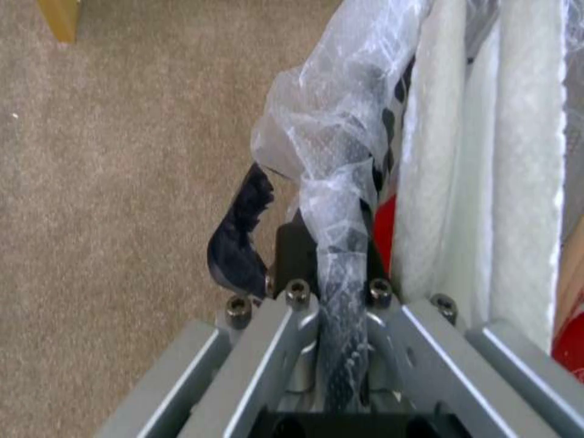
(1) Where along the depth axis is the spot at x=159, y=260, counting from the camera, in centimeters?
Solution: 39.6 cm
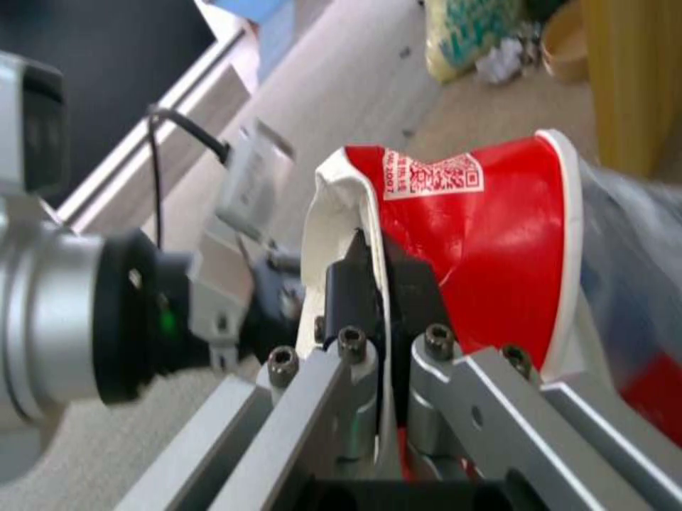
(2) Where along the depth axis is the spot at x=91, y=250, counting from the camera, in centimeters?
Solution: 15.6 cm
